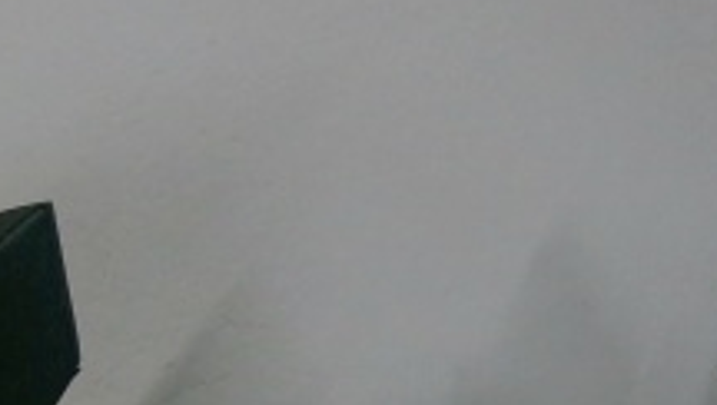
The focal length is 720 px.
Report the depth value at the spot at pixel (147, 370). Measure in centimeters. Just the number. 12.1
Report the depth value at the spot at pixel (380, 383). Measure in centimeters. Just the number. 12.0
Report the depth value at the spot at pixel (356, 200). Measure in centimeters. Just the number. 14.0
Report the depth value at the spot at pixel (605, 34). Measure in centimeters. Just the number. 16.7
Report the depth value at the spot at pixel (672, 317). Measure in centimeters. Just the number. 12.8
